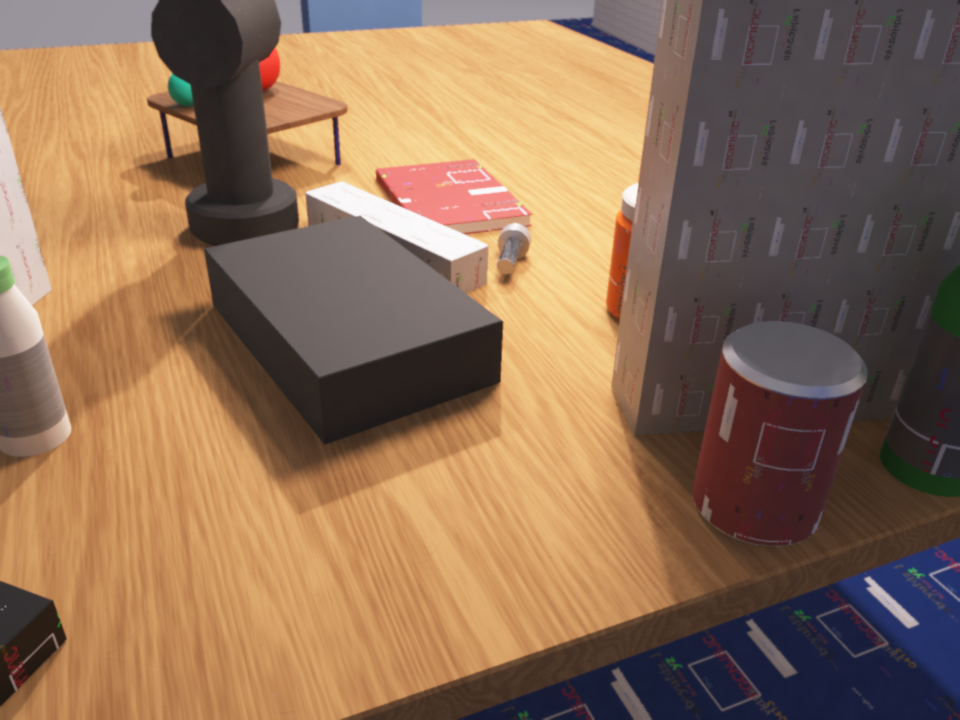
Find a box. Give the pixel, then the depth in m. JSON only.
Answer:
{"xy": [353, 324], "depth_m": 0.569}

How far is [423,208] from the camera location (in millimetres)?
850

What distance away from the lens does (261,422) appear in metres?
0.560

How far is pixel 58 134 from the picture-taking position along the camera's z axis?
106.1 centimetres

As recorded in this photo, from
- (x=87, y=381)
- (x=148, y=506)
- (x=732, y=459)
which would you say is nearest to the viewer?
(x=732, y=459)

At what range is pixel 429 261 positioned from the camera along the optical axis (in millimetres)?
714

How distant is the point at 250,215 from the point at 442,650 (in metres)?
0.499

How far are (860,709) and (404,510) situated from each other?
2.991ft

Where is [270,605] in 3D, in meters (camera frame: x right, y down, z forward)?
(-0.108, 0.126, 0.429)

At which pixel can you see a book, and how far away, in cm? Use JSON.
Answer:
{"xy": [453, 195], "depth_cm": 88.2}

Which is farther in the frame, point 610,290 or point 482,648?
point 610,290

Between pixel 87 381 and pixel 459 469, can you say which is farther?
pixel 87 381

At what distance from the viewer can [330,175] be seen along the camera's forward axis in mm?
962

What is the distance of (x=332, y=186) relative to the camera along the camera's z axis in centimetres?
82.8

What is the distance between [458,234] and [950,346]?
40.3cm

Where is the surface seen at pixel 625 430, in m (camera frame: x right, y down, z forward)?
(0.098, 0.048, 0.563)

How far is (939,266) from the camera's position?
51.8 centimetres

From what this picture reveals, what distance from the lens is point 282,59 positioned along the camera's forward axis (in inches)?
56.44

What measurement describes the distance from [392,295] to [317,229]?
0.447 ft
